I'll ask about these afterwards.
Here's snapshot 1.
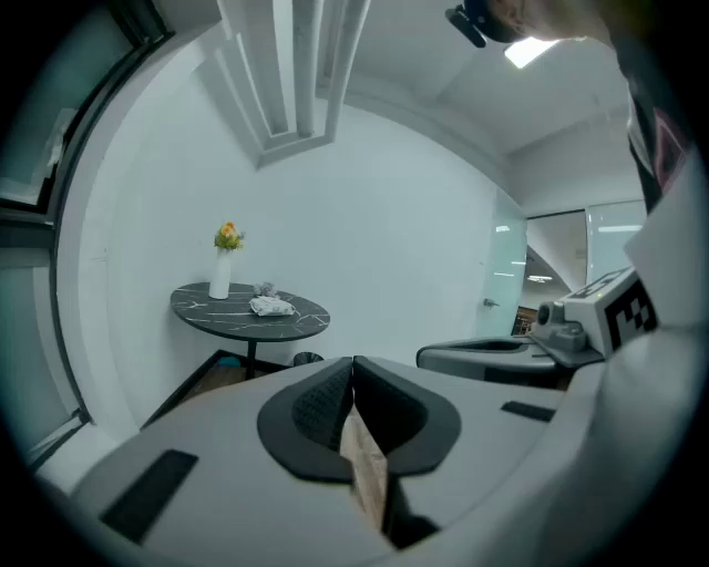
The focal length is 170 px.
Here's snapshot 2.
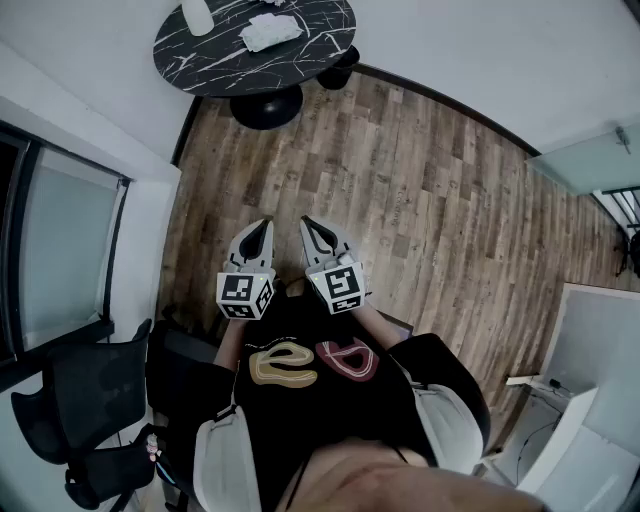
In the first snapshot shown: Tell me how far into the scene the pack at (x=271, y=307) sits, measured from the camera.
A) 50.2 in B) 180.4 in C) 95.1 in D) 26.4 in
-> D
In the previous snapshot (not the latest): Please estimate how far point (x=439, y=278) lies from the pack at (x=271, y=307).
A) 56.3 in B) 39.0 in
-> A
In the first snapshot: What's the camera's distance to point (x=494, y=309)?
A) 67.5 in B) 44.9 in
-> A
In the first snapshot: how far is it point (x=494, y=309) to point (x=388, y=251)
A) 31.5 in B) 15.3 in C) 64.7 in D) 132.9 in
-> C
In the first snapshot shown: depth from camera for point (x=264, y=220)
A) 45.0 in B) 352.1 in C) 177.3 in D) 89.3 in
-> A
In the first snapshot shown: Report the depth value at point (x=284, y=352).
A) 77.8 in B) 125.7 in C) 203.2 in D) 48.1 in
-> D
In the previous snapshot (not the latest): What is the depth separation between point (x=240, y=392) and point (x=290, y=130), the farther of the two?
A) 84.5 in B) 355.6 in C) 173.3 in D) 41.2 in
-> D
